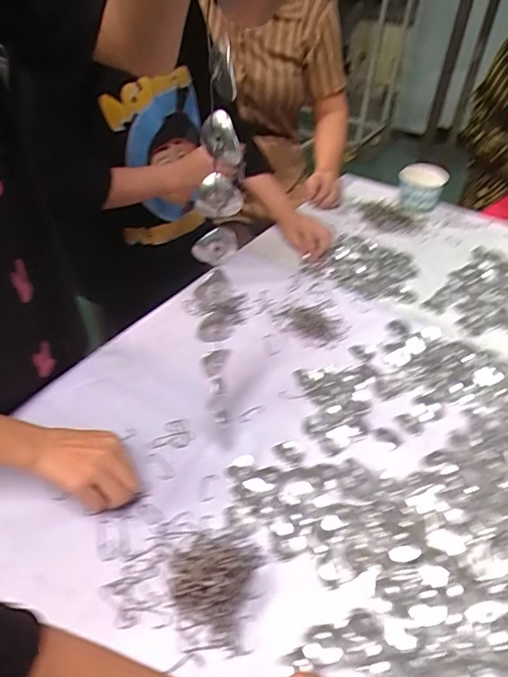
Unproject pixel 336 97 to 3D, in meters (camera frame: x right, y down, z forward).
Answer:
(0.226, -0.662, 1.410)

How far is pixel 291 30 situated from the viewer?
4.467ft

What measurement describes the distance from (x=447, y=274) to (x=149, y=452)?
669mm

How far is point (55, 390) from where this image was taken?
66.8 centimetres

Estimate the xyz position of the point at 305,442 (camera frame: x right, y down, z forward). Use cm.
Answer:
(6.4, 12.9, 63.8)

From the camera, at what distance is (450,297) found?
92.3 centimetres

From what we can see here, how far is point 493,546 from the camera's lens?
51.2 cm

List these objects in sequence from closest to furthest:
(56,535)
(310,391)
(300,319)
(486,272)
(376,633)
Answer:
(376,633) → (56,535) → (310,391) → (300,319) → (486,272)

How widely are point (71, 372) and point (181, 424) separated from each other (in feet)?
0.59

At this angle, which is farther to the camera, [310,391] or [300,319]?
[300,319]

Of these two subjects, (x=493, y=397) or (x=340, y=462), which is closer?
(x=340, y=462)

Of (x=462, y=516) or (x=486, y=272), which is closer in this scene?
(x=462, y=516)

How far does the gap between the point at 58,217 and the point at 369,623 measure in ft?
2.47

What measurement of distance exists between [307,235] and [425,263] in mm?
239

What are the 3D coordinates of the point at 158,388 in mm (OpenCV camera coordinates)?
(-129, 68, 690)

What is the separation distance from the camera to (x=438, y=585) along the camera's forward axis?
0.49m

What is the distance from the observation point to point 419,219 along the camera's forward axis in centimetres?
118.7

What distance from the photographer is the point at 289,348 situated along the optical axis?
2.564ft

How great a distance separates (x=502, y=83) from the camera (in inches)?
51.54

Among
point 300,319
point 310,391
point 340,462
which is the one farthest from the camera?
point 300,319

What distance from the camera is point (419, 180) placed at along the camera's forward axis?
46.53 inches

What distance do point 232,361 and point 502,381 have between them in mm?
392

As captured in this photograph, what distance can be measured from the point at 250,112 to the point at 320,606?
1203mm
